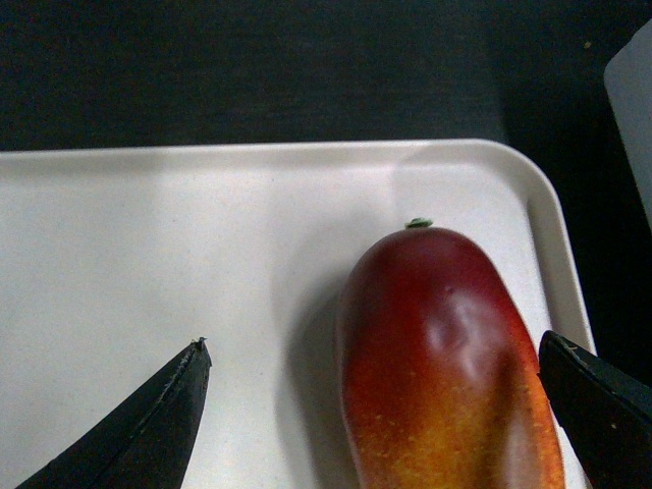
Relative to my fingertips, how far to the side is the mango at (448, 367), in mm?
19 millimeters right
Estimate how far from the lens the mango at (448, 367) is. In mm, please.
about 103 millimeters
